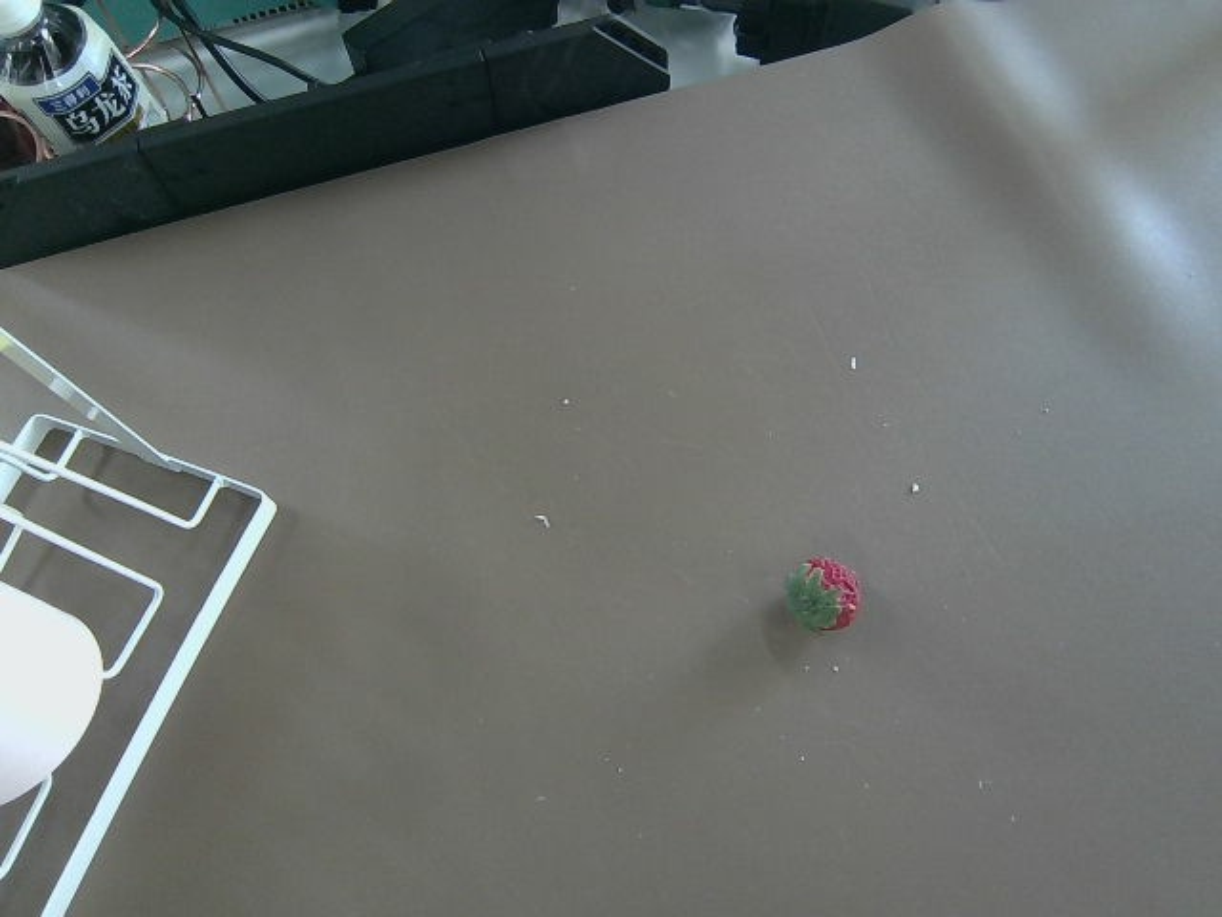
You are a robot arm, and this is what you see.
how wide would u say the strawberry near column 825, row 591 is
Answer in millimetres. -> 29 millimetres
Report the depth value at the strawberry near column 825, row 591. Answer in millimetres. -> 376 millimetres
